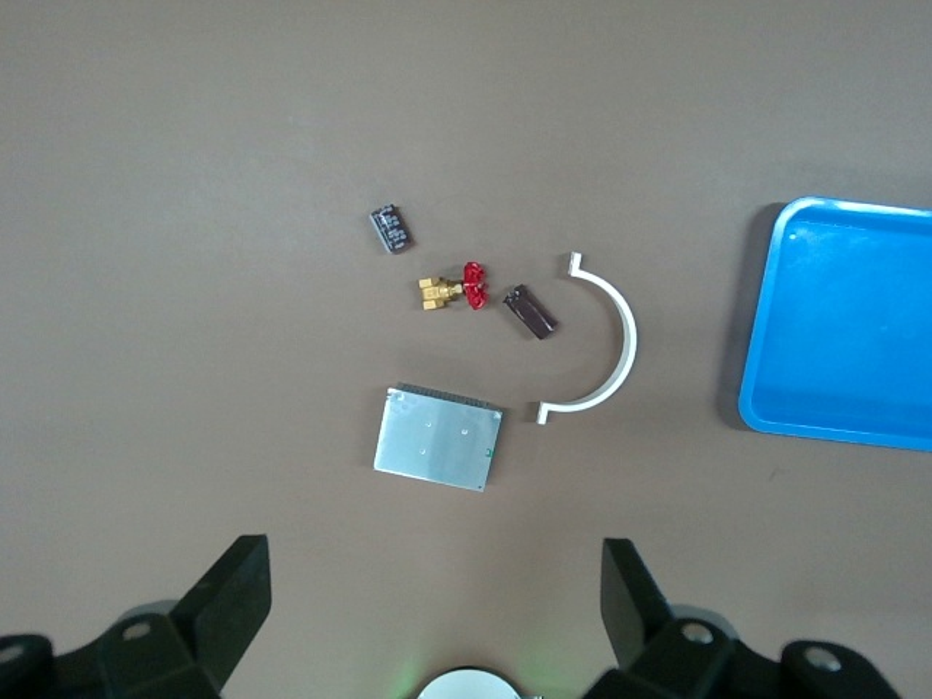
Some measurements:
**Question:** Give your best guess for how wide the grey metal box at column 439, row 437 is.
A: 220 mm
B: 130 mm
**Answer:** B

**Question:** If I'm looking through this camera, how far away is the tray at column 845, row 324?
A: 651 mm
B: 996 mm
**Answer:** A

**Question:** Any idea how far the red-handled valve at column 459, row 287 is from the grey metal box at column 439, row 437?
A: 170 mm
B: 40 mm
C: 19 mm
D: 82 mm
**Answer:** A

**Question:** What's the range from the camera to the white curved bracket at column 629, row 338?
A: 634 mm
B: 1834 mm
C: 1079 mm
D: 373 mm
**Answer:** A

